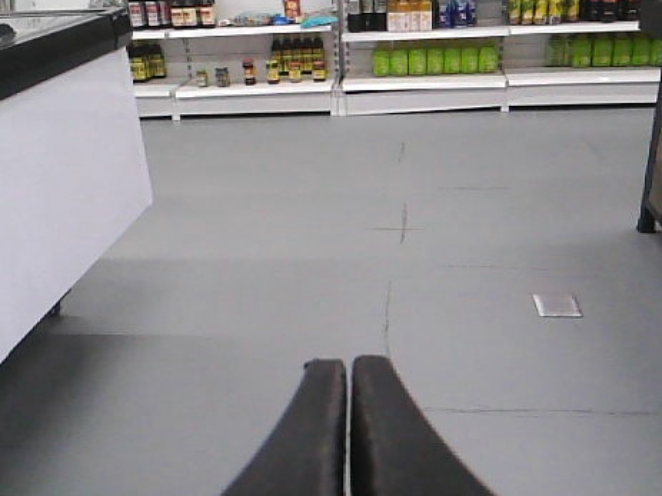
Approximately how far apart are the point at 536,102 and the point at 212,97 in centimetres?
179.2

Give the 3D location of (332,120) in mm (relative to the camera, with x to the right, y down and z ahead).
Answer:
(7, -697, 3854)

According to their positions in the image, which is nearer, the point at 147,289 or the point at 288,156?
the point at 147,289

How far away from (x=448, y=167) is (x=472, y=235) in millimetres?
709

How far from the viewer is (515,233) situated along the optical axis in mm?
2419

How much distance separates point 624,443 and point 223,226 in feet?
5.248

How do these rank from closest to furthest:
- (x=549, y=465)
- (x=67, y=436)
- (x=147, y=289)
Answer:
(x=549, y=465), (x=67, y=436), (x=147, y=289)

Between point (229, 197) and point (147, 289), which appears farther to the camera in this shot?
point (229, 197)

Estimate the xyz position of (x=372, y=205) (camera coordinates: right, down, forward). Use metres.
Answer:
(0.160, -0.166, 2.727)

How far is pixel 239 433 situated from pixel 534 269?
3.557 ft

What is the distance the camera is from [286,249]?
2400 mm

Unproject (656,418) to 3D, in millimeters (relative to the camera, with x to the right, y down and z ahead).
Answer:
(703, 367, 1535)

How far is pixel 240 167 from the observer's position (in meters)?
3.220

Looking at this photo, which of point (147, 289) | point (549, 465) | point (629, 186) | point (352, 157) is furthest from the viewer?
point (352, 157)

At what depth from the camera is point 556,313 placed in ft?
6.370

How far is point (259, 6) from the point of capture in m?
4.138

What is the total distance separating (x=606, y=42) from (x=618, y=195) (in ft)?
5.022

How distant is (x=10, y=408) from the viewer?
66.59 inches

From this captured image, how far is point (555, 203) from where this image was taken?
264.3 cm

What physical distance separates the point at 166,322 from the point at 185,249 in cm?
48.8

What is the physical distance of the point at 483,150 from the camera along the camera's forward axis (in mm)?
3239

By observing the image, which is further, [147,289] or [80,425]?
[147,289]

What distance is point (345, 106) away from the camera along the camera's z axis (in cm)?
393.6
